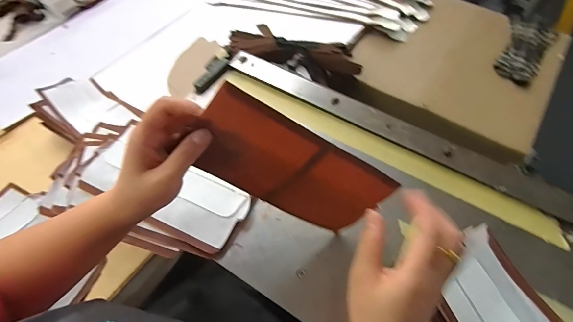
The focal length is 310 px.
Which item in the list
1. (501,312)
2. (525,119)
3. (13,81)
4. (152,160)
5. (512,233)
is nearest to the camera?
(152,160)

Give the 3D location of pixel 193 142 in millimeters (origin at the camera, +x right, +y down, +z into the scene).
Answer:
(-77, -15, 252)

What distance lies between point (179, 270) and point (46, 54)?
70.7 cm

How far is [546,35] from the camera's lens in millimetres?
827

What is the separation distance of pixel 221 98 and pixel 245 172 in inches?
3.62

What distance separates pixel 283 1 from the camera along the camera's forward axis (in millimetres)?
924

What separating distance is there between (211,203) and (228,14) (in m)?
0.690

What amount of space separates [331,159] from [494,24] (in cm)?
82.7

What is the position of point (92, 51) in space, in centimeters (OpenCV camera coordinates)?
(-52.2, -29.4, 81.7)

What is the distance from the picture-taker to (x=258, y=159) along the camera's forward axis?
0.941 ft

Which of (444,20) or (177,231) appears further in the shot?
(444,20)

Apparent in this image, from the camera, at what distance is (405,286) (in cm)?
22.4

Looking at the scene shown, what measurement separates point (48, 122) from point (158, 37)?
402mm

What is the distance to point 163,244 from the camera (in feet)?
1.249

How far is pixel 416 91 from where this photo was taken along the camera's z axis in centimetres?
78.4

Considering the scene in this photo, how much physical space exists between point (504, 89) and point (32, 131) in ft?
3.524

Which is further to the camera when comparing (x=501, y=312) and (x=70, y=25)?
(x=70, y=25)

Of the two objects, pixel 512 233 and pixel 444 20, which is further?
pixel 444 20

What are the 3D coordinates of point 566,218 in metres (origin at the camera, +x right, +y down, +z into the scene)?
(0.357, 0.074, 0.398)

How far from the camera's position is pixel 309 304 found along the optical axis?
1.161 feet

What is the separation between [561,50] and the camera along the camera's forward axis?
30.64 inches

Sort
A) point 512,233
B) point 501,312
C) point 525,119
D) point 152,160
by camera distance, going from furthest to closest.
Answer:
point 525,119
point 512,233
point 501,312
point 152,160

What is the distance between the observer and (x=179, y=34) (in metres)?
0.879
